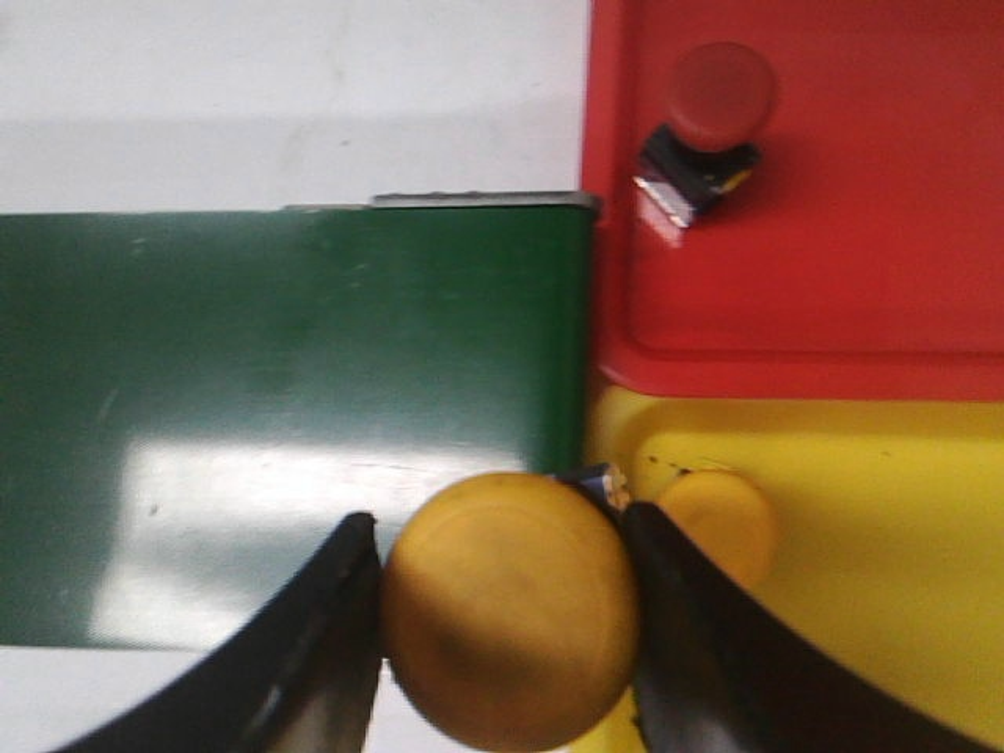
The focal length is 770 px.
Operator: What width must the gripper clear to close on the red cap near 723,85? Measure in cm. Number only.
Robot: 3.4
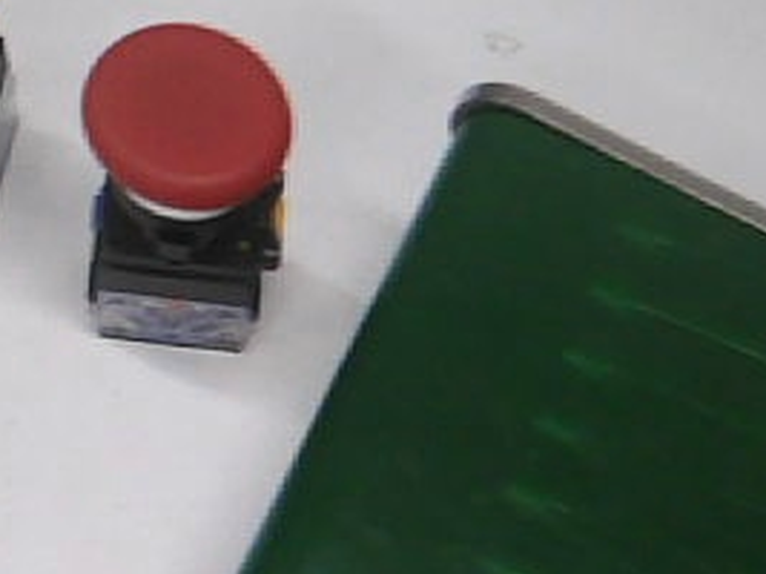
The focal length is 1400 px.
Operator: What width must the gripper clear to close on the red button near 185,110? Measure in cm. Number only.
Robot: 3.9
